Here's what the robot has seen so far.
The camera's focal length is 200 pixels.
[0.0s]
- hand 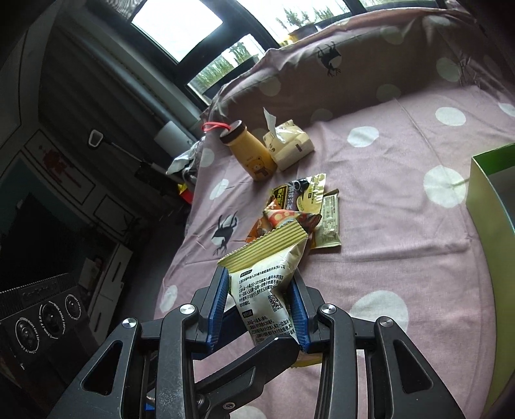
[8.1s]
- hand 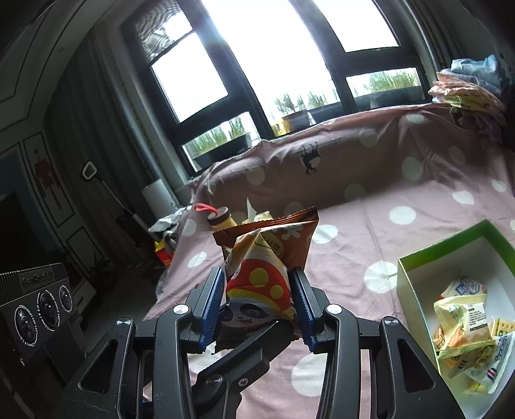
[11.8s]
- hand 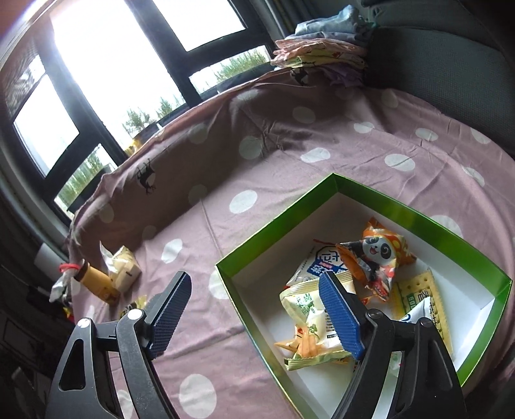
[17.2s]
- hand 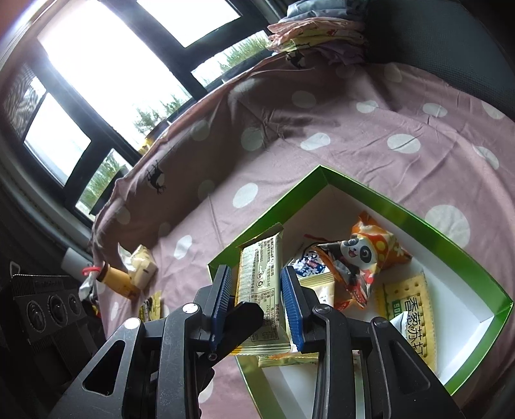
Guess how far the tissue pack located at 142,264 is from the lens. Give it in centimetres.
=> I'd say 45.3 cm.
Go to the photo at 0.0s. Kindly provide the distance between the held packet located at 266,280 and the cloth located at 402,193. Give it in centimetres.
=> About 22.6 cm apart.
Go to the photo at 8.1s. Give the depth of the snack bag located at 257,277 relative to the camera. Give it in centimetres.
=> Its depth is about 9.6 cm.
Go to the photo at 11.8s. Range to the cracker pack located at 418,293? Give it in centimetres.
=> Roughly 14.2 cm.
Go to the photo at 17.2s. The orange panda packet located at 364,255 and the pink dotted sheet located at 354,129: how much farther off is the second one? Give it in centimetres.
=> by 20.6 cm
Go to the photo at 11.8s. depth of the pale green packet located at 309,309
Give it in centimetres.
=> Roughly 16.2 cm from the viewpoint.
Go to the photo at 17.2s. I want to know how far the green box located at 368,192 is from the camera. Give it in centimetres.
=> It's about 17.5 cm away.
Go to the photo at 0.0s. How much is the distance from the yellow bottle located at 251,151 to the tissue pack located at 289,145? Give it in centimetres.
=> I'd say 8.1 cm.
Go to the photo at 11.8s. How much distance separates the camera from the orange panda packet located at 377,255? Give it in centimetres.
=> About 16.5 cm.
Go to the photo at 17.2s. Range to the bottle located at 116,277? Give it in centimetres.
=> 43.3 cm, roughly.
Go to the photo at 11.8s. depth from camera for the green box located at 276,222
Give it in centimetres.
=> Approximately 24.6 cm.
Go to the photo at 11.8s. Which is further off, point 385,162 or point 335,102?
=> Point 335,102 is further away.
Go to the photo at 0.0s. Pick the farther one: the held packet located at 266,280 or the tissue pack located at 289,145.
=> The tissue pack is the more distant one.
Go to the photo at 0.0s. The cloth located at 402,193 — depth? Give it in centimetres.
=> Around 20.6 cm.
